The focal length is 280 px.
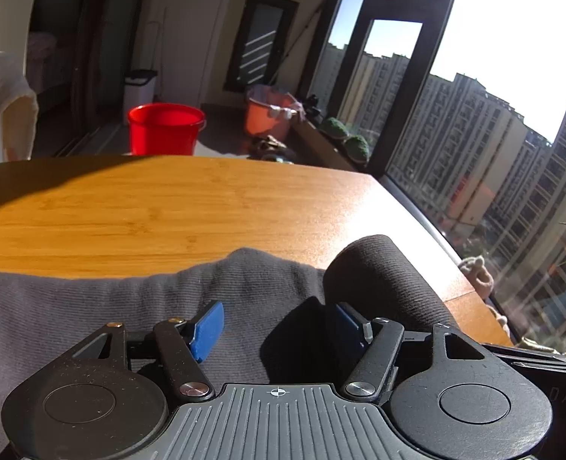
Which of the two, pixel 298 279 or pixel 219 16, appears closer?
pixel 298 279

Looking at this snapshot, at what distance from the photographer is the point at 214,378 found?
0.13 metres

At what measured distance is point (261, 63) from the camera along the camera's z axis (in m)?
2.13

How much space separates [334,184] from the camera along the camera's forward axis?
38.7cm

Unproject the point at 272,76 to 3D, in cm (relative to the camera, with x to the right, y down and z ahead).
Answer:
(-8.2, -132.5, 218.9)

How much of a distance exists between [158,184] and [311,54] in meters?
2.40

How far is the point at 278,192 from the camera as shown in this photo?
32.3 cm

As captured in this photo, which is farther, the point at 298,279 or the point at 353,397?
the point at 298,279

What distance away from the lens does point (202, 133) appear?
181.0 centimetres

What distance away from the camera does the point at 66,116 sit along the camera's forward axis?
1.46 meters

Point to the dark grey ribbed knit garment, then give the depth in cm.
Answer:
[99, 303], 13.8 cm

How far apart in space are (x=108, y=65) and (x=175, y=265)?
2101 mm

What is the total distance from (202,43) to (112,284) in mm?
2342

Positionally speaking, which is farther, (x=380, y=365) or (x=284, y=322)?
(x=284, y=322)

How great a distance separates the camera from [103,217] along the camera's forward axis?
211mm

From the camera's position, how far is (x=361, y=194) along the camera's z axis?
39.1 centimetres

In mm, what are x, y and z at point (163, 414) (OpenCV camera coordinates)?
(-27, 41, 49)

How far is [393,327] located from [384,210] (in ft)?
1.00
